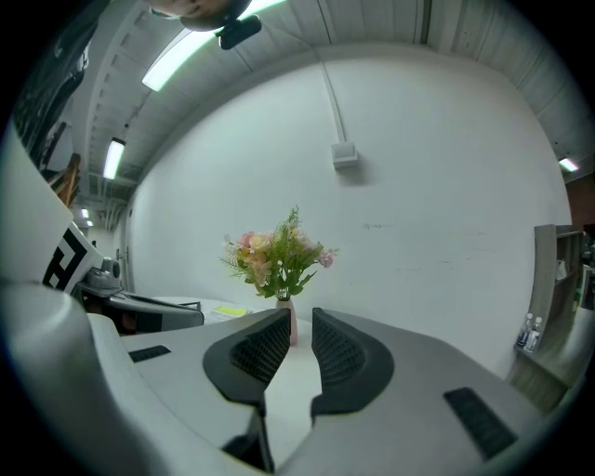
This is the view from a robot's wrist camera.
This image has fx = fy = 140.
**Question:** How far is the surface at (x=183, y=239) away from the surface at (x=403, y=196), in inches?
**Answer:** about 49.4 inches

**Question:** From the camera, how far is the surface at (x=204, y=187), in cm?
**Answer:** about 76.2 centimetres

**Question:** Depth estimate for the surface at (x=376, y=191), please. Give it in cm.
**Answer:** about 44.1 centimetres

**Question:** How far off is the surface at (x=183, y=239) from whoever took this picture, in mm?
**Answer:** about 822 millimetres

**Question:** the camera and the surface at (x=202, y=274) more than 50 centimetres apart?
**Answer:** yes

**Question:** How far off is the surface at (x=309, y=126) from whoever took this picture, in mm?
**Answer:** about 542 millimetres

